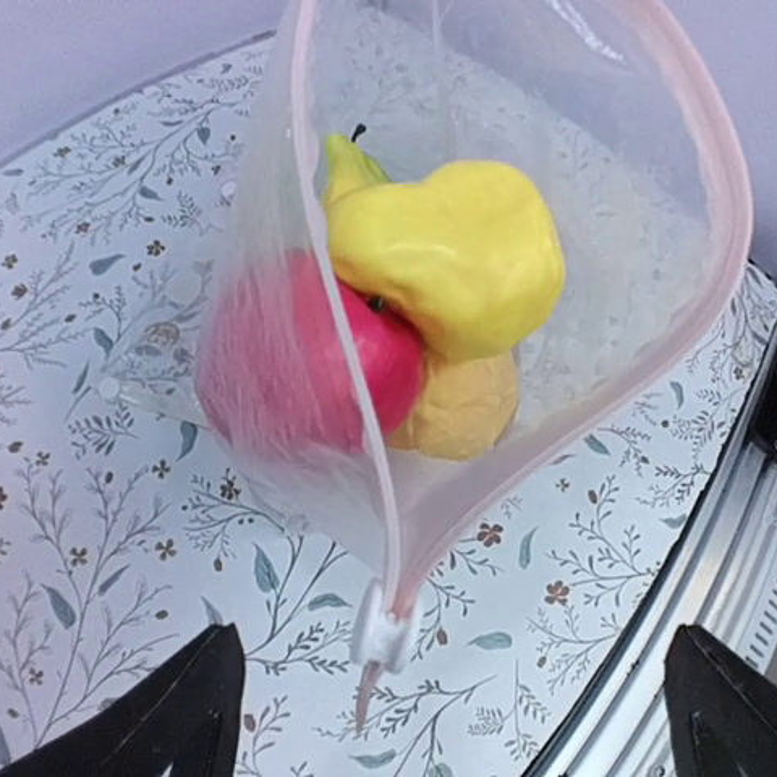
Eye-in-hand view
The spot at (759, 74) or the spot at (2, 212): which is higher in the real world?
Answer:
The spot at (759, 74).
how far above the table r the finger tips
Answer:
Roughly 0.251 metres.
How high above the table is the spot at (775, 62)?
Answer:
Roughly 0.202 metres.
